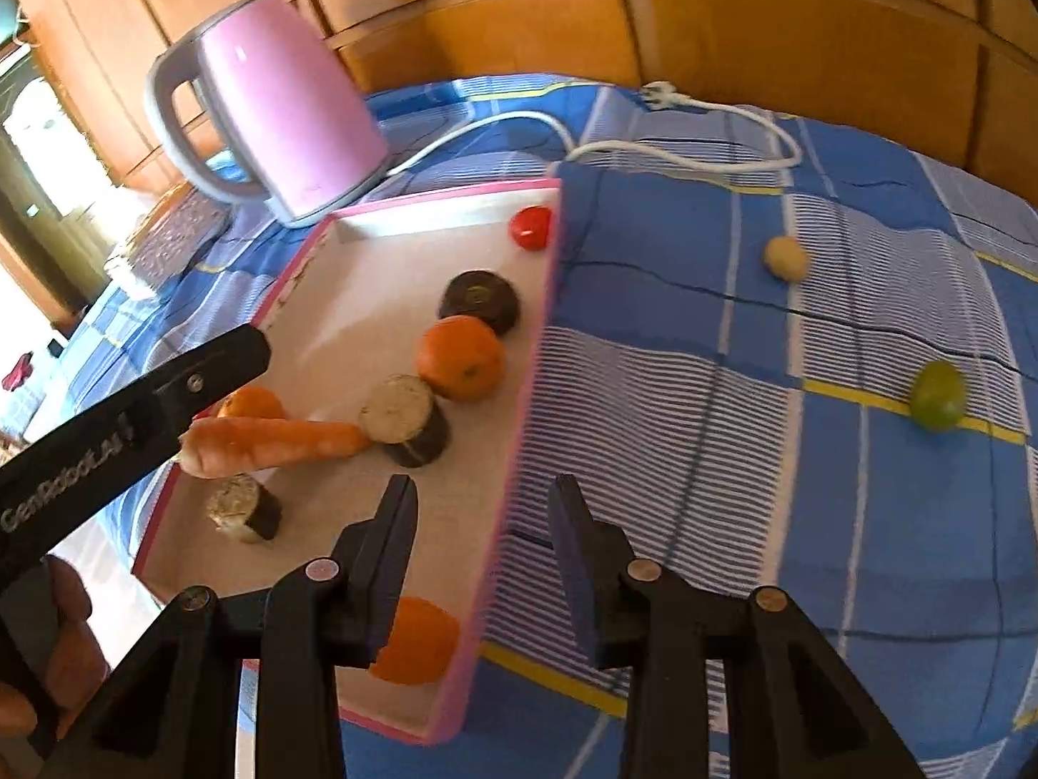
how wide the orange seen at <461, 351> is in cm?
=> 3.8 cm.
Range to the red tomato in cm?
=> 24.8 cm.
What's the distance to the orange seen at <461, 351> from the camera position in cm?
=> 18.6 cm.
